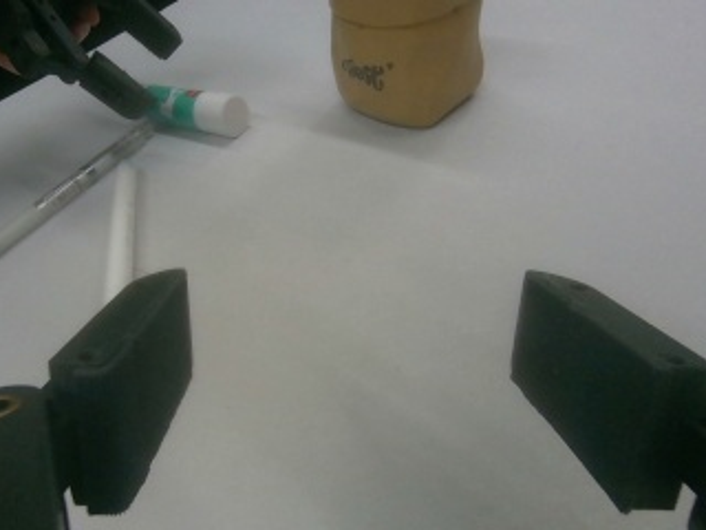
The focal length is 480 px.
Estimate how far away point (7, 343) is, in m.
0.229
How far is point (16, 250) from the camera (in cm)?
28.1
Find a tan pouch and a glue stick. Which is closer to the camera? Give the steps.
Tan pouch: at (407, 58), depth ~ 23.9 cm
Glue stick: at (212, 113), depth ~ 29.9 cm
Compare the depths: 23.9 < 29.9
Closer: tan pouch
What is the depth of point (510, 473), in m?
0.141
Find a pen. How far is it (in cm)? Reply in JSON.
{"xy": [54, 202], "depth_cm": 29.8}
